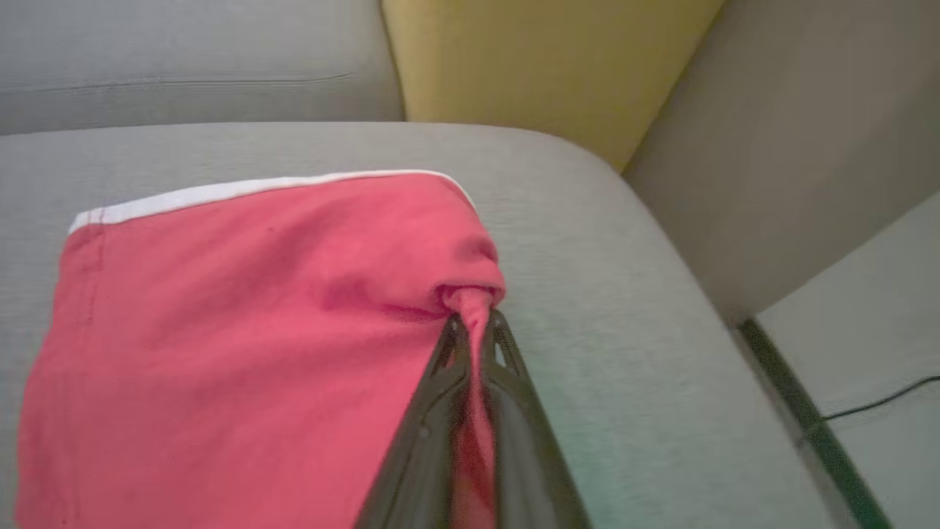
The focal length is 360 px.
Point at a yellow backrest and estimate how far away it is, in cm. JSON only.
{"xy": [529, 65], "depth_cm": 34.5}
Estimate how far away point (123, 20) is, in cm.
35.7
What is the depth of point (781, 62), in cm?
33.4
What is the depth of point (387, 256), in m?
0.156
